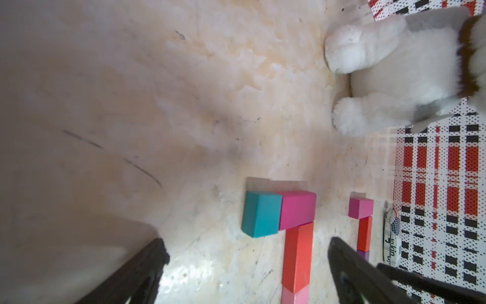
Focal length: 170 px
- For the magenta square at (360, 208), what's the left/right correction for the gripper?
1: right 19.2 centimetres
2: left 19.2 centimetres
- 1
- From the fingertips, how far forward (along the gripper axis) is the magenta square at (360, 208)?
1: 7.6 centimetres
2: 14.9 centimetres
3: 3.9 centimetres
- 2
